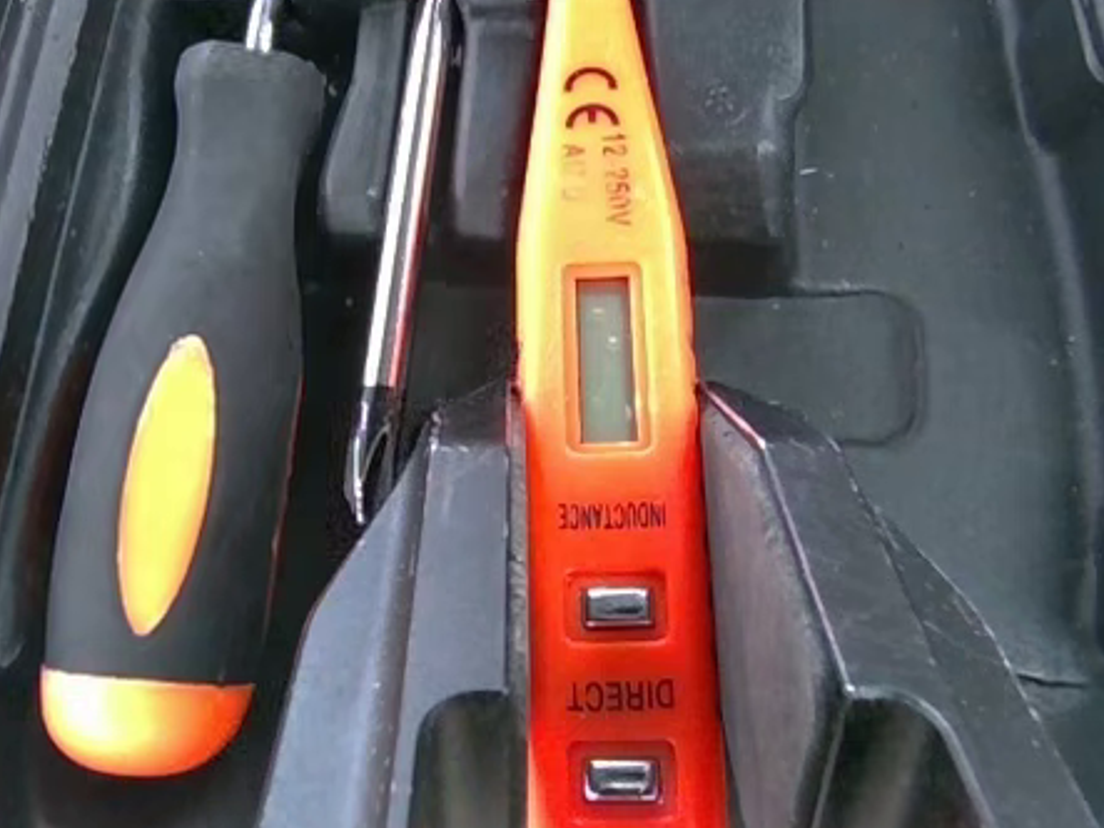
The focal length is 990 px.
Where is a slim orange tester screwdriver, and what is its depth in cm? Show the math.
Pixel: (611, 387)
Edge pixels: (519, 340), (691, 335)
Size in pixels = √((691 - 519)² + (340 - 335)²) = 172 px
Physical size ≈ 1.6 cm
Depth = focal length × physical size / size in pixels = 990 × 1.6 / 172 = 9.2 cm
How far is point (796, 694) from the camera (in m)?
0.06
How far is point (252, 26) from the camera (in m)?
0.12
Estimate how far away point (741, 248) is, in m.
0.11
